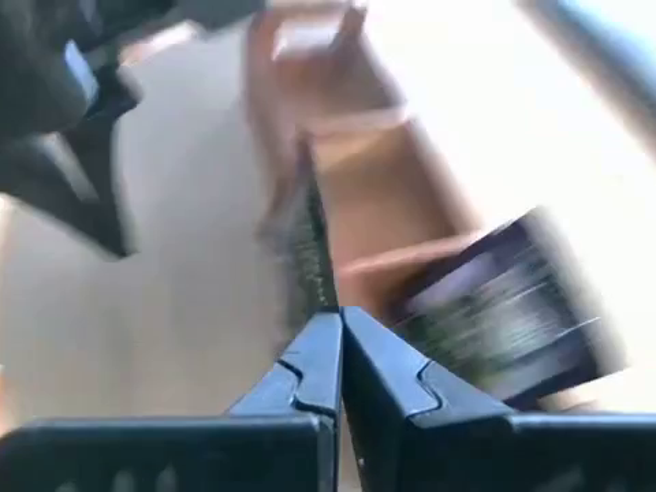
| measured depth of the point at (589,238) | 0.280 meters |
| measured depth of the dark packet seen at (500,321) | 0.169 meters |
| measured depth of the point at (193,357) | 0.205 meters |
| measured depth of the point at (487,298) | 0.173 meters |
